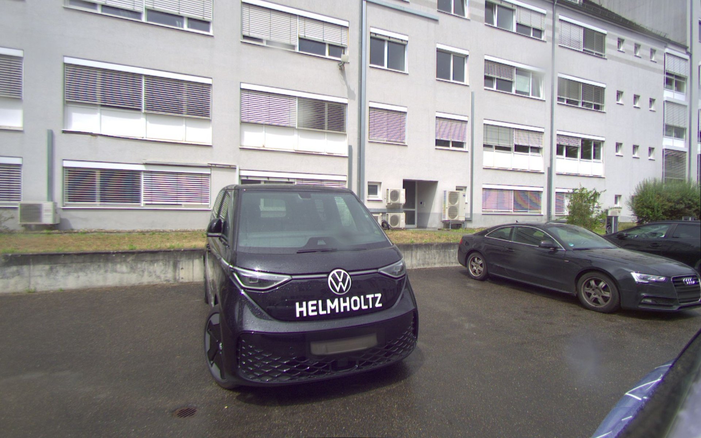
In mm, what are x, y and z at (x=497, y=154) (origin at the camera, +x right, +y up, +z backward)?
(7595, 2913, -18194)

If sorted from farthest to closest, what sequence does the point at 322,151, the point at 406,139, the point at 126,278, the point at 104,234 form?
the point at 406,139
the point at 322,151
the point at 104,234
the point at 126,278

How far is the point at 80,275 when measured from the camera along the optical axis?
22.3 feet

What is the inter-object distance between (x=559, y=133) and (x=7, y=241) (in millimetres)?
23208

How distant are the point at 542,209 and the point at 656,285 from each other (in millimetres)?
15273

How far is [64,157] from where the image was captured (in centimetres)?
1115

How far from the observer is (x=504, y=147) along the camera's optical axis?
878 inches

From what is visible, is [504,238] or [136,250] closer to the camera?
[136,250]

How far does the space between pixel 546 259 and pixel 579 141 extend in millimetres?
17423

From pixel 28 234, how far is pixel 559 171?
2297cm

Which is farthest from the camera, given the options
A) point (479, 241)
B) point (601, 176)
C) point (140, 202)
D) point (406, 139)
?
point (601, 176)

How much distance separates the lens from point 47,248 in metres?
7.39

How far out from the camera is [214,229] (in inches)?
156

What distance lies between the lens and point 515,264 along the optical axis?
7.42 meters

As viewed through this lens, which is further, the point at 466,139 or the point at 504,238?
the point at 466,139

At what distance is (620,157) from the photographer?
21.8 m

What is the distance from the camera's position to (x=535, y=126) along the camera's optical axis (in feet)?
62.5

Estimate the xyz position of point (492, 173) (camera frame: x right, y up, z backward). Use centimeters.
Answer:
(722, 195, -1787)

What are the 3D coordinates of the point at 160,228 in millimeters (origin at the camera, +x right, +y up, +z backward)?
(-6217, -435, -12154)

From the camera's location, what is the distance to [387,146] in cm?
1558

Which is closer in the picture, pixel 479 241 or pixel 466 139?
pixel 479 241

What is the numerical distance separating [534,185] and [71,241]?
64.5ft

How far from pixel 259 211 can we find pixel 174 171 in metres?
8.95
